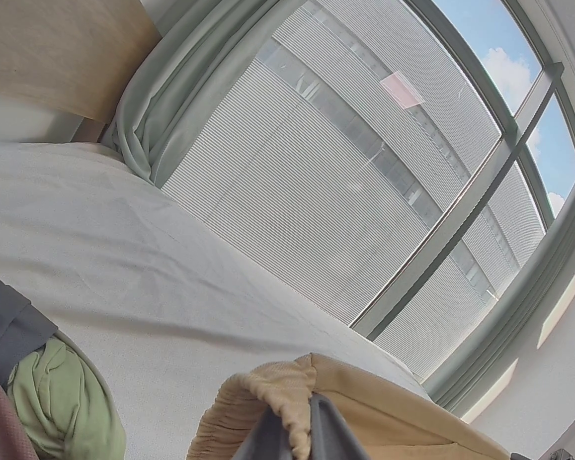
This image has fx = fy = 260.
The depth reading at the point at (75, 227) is 39.3 cm.
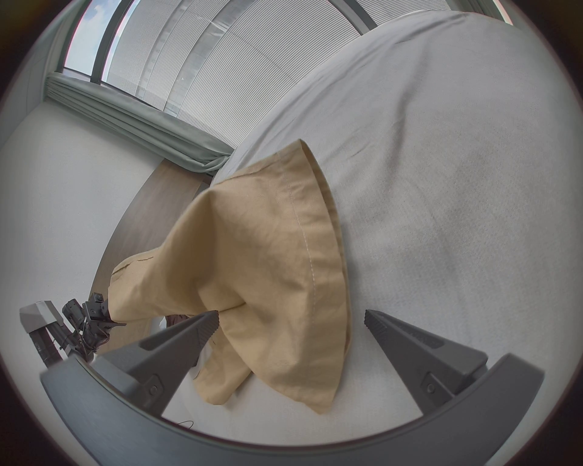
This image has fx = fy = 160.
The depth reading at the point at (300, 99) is 42.7 cm.
